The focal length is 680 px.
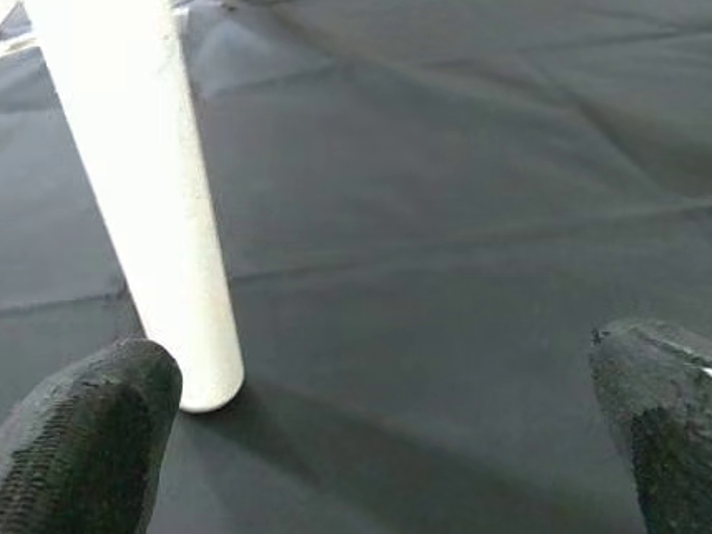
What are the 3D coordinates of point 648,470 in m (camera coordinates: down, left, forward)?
(0.025, -0.035, 0.083)

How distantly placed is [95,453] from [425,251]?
303 mm

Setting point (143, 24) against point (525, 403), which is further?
point (525, 403)

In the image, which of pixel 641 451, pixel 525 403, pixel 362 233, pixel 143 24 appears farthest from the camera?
pixel 362 233

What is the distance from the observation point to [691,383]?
77mm

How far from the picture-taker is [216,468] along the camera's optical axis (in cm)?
25.7

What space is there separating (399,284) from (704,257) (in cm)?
15.2

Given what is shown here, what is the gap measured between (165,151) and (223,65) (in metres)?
0.43

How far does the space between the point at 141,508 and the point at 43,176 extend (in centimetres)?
44.3

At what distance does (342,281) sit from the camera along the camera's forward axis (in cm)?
35.2

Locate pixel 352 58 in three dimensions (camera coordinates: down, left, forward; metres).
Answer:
(-0.179, 0.002, 0.596)

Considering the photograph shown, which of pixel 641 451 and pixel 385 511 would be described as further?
pixel 385 511

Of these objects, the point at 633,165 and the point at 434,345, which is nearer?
the point at 434,345

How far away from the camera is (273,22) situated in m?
0.70

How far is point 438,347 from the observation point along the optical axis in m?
0.31

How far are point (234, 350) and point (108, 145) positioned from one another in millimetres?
95

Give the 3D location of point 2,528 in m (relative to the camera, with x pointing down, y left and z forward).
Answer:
(0.024, 0.032, 0.061)

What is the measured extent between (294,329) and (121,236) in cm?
11.5

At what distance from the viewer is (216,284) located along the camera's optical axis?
23.3cm

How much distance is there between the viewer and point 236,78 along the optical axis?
579mm

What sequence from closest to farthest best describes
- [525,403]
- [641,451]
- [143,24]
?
[641,451]
[143,24]
[525,403]

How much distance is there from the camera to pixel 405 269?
356mm

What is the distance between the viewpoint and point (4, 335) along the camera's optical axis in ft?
1.11
